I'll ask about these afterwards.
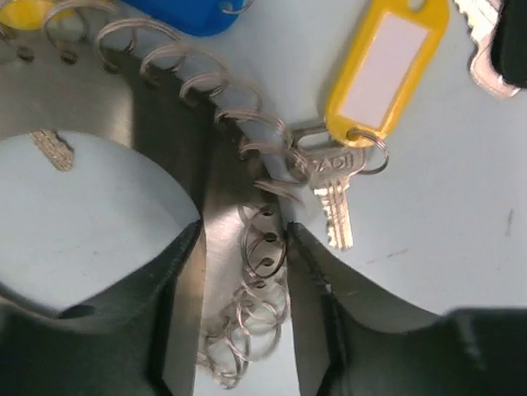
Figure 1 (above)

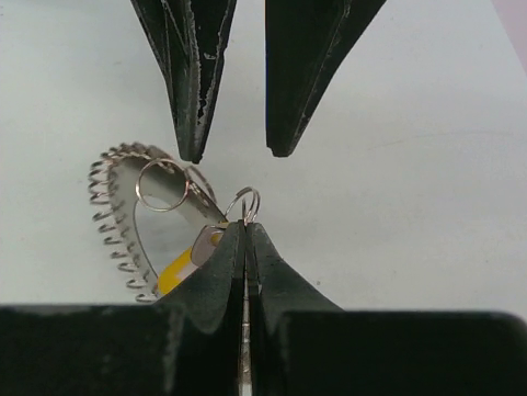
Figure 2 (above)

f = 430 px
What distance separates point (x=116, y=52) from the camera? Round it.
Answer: 39 cm
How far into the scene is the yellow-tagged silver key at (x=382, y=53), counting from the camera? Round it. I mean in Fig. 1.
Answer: 13 cm
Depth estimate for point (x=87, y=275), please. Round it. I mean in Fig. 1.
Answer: 17 cm
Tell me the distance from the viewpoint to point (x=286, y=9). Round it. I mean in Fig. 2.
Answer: 14 cm
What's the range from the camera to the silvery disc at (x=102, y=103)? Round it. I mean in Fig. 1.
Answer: 12 cm
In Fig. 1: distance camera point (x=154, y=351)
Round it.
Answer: 7 cm
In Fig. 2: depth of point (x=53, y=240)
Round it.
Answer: 31 cm
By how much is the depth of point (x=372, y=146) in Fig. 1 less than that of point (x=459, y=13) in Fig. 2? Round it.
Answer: 49 cm
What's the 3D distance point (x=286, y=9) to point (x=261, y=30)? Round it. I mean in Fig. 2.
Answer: 35 cm
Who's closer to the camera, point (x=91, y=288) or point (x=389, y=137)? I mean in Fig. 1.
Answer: point (x=389, y=137)
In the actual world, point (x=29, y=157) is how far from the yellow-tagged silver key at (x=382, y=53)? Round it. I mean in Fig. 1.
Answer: 12 cm
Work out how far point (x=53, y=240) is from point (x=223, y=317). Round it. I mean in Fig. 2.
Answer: 28 cm
